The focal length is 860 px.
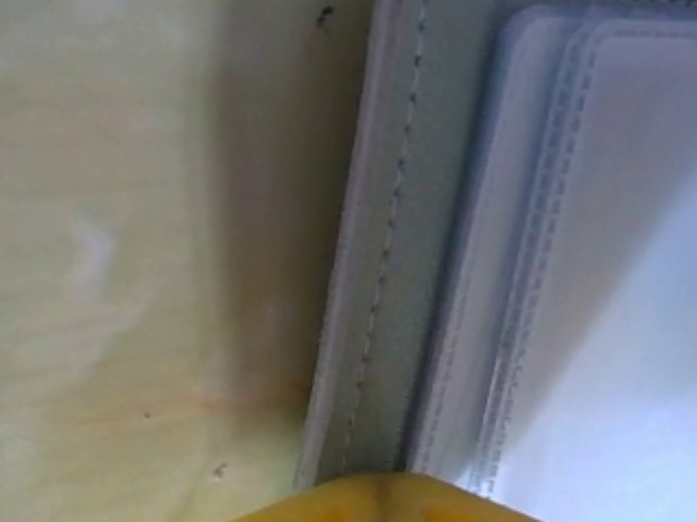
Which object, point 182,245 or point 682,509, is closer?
point 182,245

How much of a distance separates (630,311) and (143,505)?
5.9cm

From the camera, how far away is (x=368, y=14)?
7.6 centimetres

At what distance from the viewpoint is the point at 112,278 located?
0.244 feet

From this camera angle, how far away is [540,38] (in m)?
0.080

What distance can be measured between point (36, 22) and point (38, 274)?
0.020 meters

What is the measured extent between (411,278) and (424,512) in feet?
0.073

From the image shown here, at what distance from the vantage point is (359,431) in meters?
0.091

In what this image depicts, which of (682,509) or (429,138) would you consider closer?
(429,138)

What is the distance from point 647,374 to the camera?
0.360 ft

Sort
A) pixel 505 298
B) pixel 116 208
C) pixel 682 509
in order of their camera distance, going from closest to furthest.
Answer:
1. pixel 116 208
2. pixel 505 298
3. pixel 682 509

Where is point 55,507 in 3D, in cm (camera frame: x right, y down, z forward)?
(-2.7, 2.3, 8.1)

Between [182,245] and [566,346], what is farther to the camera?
[566,346]

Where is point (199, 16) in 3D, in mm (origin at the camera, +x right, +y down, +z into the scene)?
(-12, -20, 68)

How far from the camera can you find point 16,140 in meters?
0.065

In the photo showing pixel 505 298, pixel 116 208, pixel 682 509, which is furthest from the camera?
pixel 682 509

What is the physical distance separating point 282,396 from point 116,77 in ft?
0.125

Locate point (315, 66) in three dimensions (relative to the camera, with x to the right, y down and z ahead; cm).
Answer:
(-0.3, -1.7, 7.6)

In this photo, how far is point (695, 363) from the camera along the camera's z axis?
0.115 m

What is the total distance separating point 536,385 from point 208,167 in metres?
0.048

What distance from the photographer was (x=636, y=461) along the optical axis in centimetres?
11.8

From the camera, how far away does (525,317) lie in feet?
0.308
